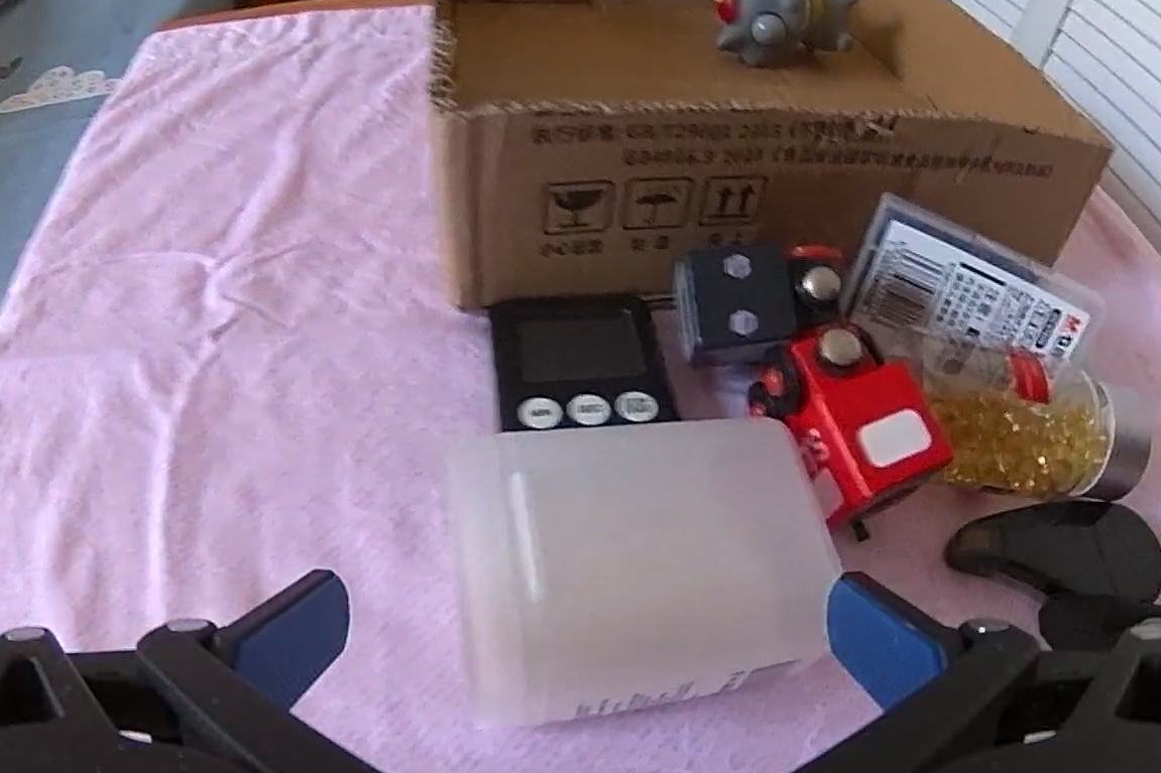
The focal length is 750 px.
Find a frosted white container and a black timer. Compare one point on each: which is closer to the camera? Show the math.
Frosted white container: at (650, 562), depth ≈ 15.2 cm
Black timer: at (577, 363), depth ≈ 22.6 cm
Depths: 15.2 < 22.6
Answer: frosted white container
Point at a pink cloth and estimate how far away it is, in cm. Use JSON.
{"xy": [224, 381], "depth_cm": 22.0}
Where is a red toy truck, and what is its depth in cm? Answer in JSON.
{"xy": [857, 412], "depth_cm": 17.5}
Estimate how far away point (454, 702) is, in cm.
16.9
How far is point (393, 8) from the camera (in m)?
0.394
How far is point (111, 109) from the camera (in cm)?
31.4
